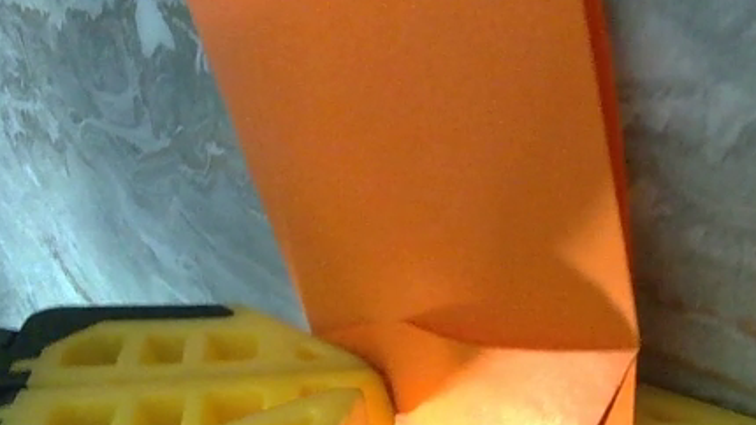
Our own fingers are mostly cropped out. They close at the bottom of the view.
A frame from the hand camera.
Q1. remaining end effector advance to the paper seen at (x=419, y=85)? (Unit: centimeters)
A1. 2.7

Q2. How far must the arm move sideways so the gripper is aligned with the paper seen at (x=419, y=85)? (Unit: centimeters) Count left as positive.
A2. 0.9

